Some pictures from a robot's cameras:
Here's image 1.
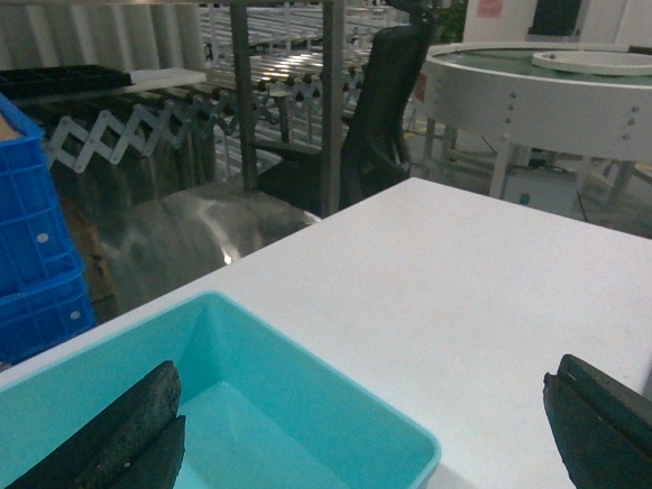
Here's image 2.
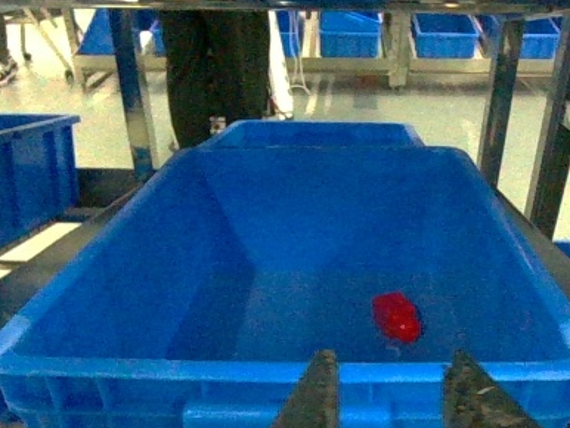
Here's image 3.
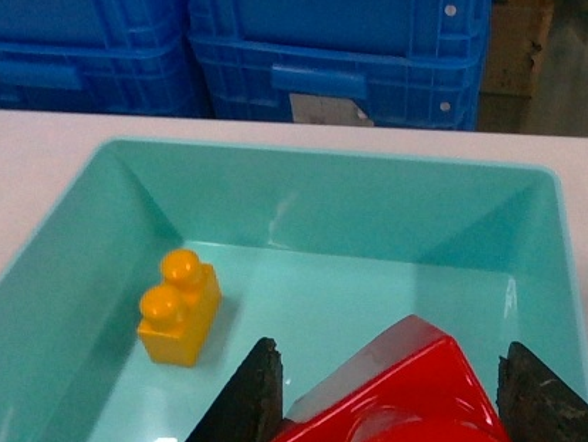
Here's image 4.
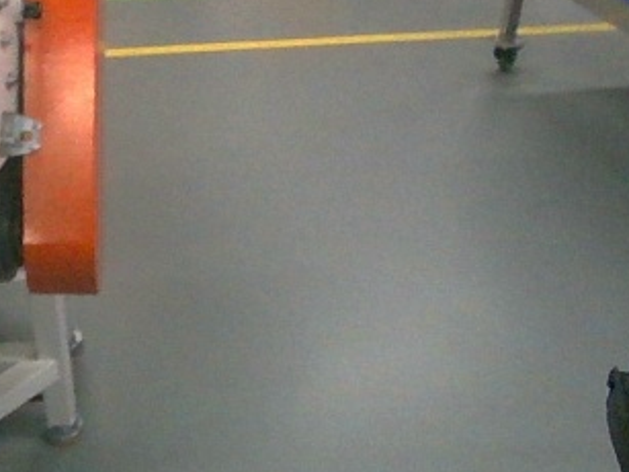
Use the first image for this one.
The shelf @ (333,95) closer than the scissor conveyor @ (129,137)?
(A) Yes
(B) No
(A) Yes
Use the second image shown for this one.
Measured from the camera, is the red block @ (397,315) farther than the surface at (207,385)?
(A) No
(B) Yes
(B) Yes
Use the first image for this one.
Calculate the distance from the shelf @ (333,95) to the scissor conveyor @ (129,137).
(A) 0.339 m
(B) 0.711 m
(B) 0.711 m
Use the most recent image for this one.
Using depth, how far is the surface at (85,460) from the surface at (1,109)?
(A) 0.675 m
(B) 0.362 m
(A) 0.675 m
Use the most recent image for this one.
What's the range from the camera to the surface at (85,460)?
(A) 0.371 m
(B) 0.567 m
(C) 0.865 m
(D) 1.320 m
(D) 1.320 m
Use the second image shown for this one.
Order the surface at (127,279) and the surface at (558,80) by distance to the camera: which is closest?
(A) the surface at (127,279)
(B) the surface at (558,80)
(A) the surface at (127,279)
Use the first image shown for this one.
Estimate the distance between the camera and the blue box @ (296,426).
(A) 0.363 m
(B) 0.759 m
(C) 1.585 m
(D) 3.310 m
(A) 0.363 m
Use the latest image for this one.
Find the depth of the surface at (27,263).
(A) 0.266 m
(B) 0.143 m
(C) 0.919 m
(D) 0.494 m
(C) 0.919 m
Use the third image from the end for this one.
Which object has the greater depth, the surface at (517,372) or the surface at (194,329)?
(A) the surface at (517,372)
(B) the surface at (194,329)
(B) the surface at (194,329)
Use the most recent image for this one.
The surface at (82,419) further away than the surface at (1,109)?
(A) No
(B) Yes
(B) Yes
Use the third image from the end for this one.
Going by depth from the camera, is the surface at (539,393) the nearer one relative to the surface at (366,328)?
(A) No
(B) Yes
(B) Yes
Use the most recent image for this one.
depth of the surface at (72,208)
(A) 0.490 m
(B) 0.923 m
(B) 0.923 m
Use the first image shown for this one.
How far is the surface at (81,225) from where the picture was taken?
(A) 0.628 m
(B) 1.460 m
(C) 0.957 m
(C) 0.957 m
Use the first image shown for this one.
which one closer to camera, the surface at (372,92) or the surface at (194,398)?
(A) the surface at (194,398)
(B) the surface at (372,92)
(A) the surface at (194,398)
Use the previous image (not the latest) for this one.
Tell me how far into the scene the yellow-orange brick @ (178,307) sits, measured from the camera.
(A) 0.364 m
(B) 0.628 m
(A) 0.364 m
